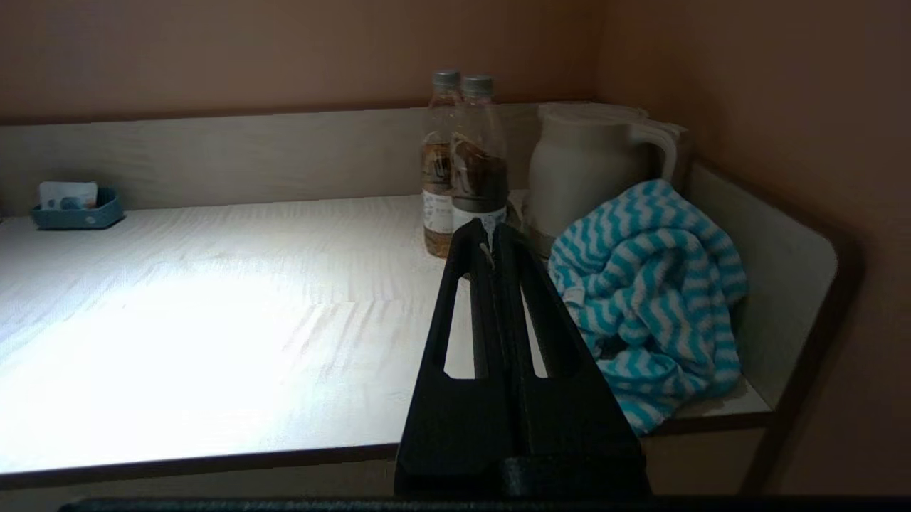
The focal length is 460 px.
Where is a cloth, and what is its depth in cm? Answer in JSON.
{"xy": [643, 265], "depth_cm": 39.9}
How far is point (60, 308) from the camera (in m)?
0.533
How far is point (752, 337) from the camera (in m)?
0.396
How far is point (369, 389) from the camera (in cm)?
41.2
